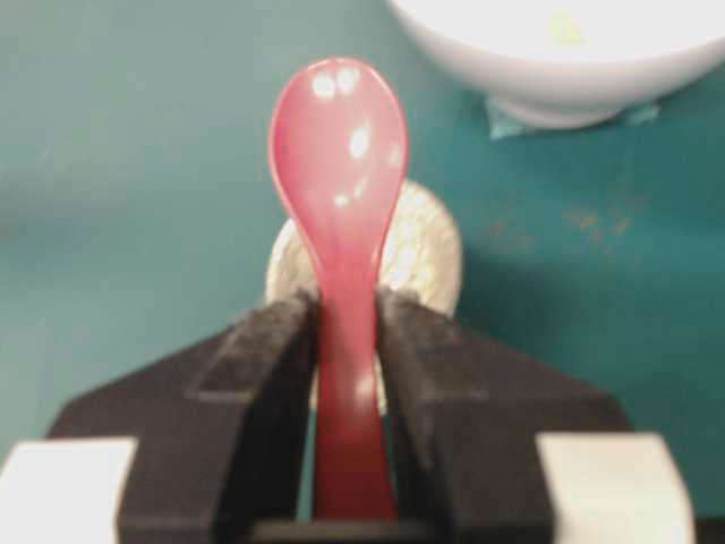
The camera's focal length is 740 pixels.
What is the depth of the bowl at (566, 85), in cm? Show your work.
Actual size ≈ 8.9 cm
Opposite edges: (445, 70), (713, 70)
Size in the image = 713 - 445 = 268 px
Distance from the camera = focal length · actual size / size in the image = 740 · 8.9 / 268 = 24.6 cm
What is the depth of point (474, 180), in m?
0.29
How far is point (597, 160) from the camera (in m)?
0.29
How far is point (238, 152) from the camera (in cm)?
31.7
